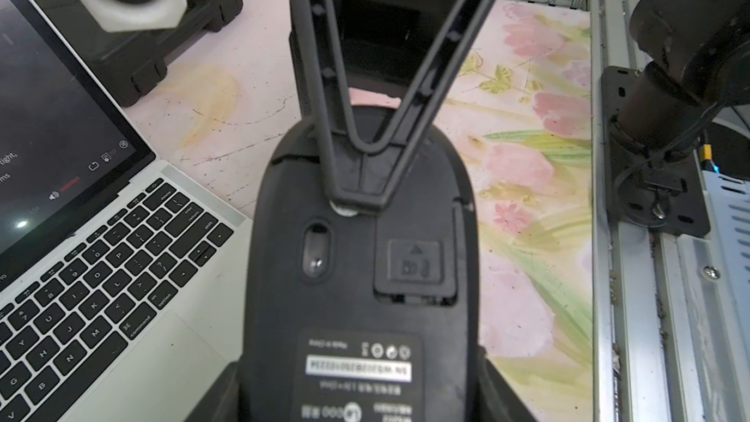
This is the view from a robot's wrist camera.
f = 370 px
vertical offset of the black oval plastic mouse at (361, 308) from the tool axis in the gripper frame?
A) 1.2 in up B) 1.2 in down
A)
How far is the black oval plastic mouse at (361, 308) from me, looking through this camera?
A) 3.0 in B) 1.6 in
A)
